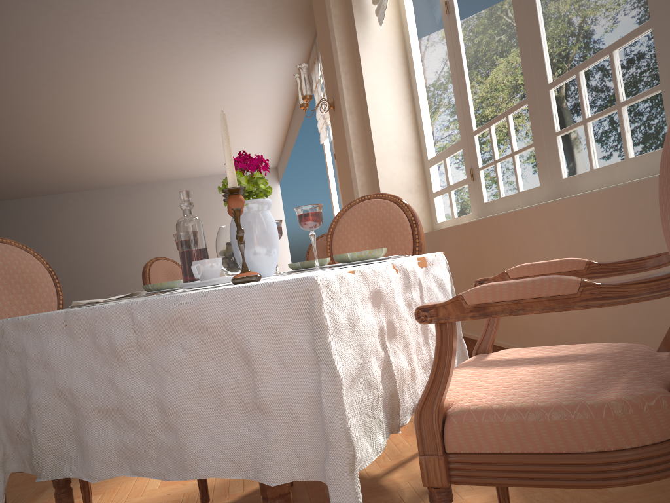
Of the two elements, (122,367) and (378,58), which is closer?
(122,367)

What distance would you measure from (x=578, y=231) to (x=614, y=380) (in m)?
1.33

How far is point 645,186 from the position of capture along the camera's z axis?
1786mm

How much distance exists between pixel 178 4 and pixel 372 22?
366cm

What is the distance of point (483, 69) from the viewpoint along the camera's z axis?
10.2ft

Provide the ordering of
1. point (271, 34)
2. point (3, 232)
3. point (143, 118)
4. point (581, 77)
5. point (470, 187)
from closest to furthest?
point (581, 77) → point (470, 187) → point (271, 34) → point (143, 118) → point (3, 232)

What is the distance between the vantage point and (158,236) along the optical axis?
18.1 meters

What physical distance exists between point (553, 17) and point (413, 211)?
1072mm

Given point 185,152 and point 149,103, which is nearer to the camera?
point 149,103

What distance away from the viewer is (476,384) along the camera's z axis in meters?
1.06

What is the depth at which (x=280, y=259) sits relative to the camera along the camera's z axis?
18651mm

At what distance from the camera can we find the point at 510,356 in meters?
1.27

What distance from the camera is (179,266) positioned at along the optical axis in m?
4.51

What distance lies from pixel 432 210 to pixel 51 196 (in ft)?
53.9

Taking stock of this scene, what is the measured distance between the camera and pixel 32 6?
6.44 metres

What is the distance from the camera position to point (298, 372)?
34.2 inches

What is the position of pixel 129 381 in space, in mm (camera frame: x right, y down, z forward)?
(-355, 213, 1004)

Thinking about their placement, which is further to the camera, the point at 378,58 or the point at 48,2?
the point at 48,2

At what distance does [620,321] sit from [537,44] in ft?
4.17

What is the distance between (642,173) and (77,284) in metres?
18.1

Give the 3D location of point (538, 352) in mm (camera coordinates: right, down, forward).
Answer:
(446, 204, 1269)

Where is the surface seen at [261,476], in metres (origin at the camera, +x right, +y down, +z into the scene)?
(-0.11, 0.34, 0.89)

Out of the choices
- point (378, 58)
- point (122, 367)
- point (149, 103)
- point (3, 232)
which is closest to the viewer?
point (122, 367)
